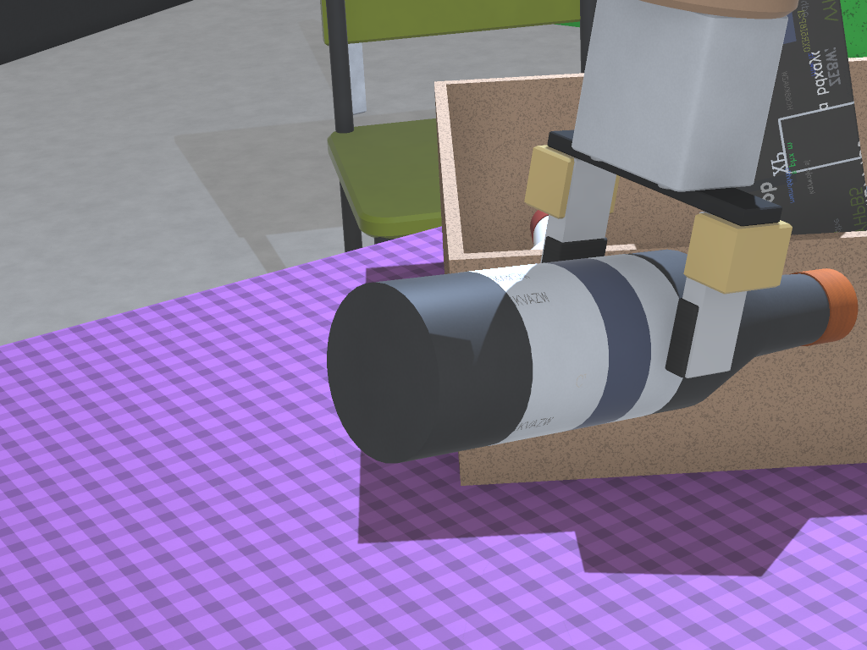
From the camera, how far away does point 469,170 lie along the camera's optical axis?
3.759 ft

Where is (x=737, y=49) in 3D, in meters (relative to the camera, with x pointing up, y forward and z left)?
(0.092, 0.613, -0.102)

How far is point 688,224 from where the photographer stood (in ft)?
3.818

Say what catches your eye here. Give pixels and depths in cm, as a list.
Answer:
- bottle [542,349]: 60.5 cm

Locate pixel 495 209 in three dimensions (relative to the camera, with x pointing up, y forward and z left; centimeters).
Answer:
(7.3, 115.7, -3.9)

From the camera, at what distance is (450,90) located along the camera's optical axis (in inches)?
44.28

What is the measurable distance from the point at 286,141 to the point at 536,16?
1.570m

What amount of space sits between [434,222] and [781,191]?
153.0 centimetres

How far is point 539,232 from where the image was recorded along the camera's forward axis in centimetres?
109.8

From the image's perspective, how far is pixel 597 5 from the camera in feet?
2.097

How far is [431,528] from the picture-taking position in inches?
34.10

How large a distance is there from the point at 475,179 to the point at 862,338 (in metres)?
0.340

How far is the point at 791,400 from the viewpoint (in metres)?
0.888

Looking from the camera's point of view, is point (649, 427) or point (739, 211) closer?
point (739, 211)

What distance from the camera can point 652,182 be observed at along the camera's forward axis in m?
0.642

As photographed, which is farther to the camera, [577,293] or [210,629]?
[210,629]

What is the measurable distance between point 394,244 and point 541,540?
1.311 feet

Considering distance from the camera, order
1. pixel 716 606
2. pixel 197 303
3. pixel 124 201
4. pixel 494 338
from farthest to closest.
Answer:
pixel 124 201
pixel 197 303
pixel 716 606
pixel 494 338
